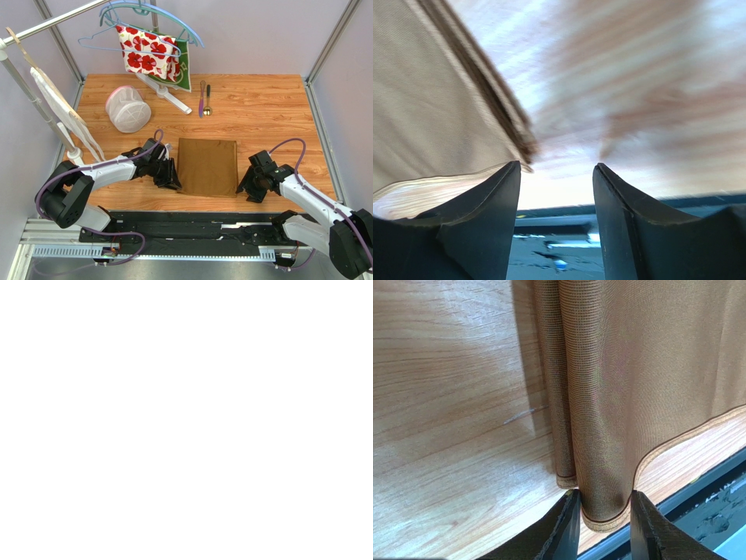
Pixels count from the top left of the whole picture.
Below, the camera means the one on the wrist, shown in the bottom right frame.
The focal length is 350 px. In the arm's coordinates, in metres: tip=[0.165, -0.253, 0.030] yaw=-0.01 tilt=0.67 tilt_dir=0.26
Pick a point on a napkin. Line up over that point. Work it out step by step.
Napkin: at (684, 346)
Going straight down, the gripper lands at: (601, 495)
Gap right in the picture: about 0.064 m
Gap up in the picture: about 0.044 m
Picture right, in the arm's axes = (cos(yaw), sin(yaw)) = (cos(-0.01), sin(-0.01)) = (1.000, -0.010)
Picture up, in the arm's axes = (-sin(yaw), cos(yaw)) = (0.010, 1.000)
Move = gap right * picture right + gap up * picture up = 0.064 * (1.000, -0.010) + 0.044 * (0.010, 1.000) = (0.064, 0.043) m
Goal = tip + move = (0.165, -0.253) + (0.064, 0.043) = (0.229, -0.210) m
Length of the move = sqrt(0.064^2 + 0.043^2) = 0.077 m
Lined up already (within 0.02 m)? 0.077 >= 0.02, so no
